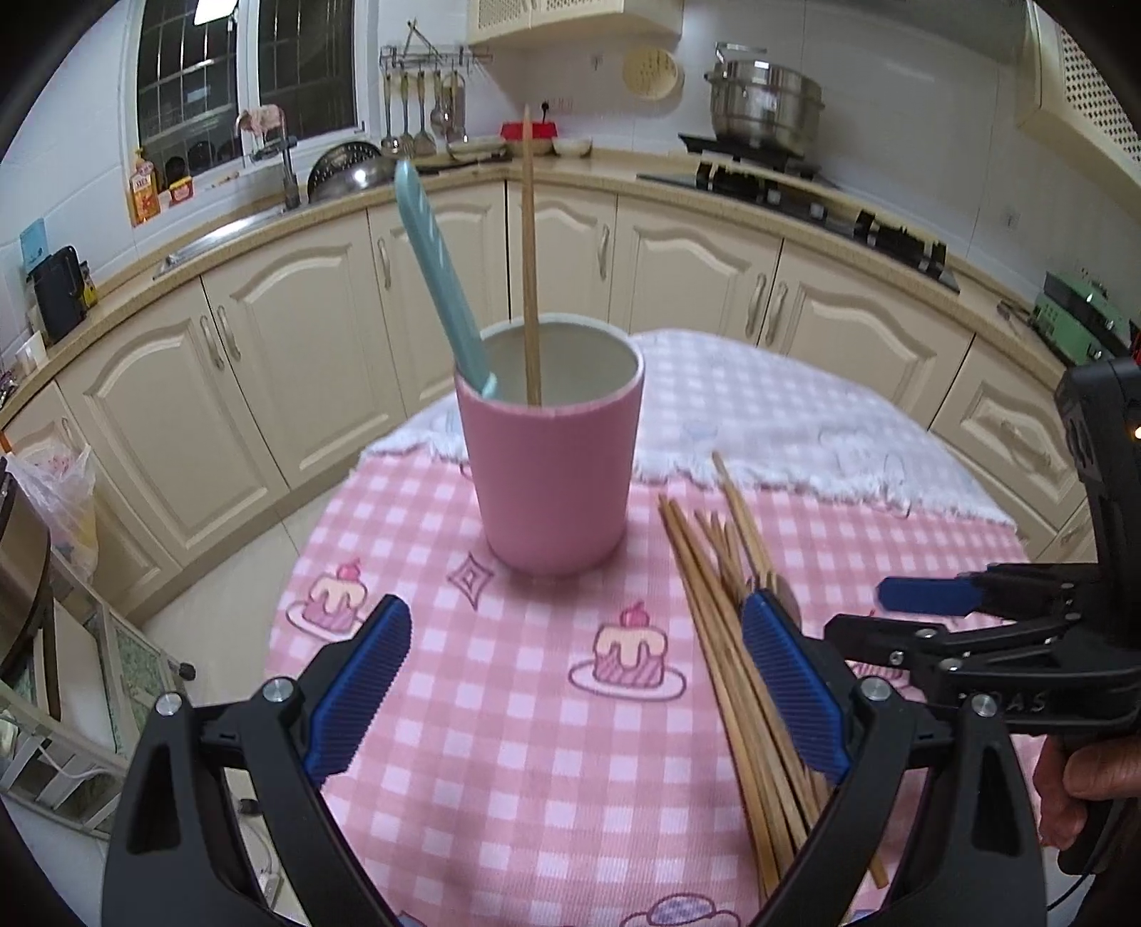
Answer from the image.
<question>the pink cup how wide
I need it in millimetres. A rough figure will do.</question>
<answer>approximately 71 mm</answer>
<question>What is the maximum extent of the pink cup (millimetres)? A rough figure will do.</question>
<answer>approximately 131 mm</answer>
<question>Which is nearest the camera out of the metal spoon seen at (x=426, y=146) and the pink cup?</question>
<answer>the pink cup</answer>
